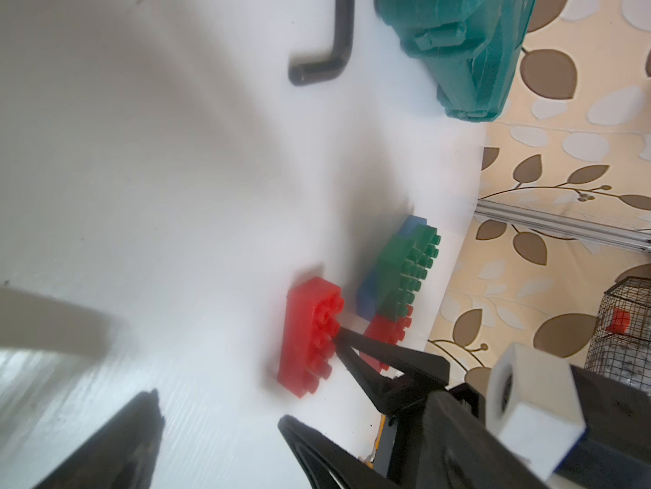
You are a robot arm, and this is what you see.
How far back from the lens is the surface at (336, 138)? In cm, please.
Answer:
17.5
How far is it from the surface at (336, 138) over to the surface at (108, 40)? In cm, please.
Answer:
12.1
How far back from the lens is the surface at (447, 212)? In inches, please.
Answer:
21.6
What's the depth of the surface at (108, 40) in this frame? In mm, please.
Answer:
72
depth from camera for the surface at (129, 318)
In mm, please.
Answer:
99
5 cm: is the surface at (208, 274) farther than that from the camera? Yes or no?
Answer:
yes
